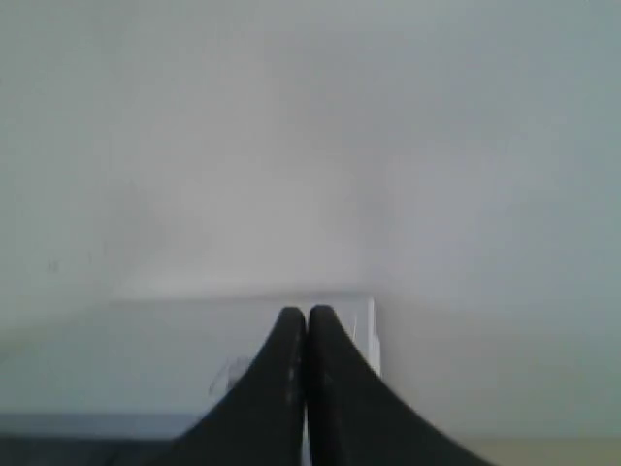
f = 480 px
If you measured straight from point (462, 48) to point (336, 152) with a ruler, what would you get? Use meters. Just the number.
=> 0.196
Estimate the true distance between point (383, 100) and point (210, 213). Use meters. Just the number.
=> 0.282
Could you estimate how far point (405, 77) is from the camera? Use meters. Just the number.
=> 0.593
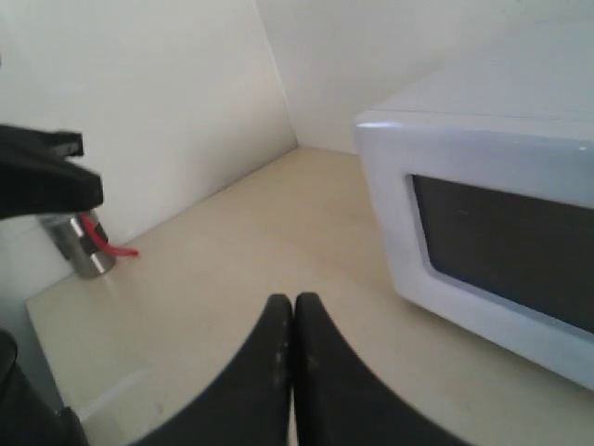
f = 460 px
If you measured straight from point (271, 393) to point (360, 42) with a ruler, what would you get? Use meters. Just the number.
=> 0.884
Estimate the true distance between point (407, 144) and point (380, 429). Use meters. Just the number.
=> 0.380
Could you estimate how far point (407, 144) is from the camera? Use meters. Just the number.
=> 0.421
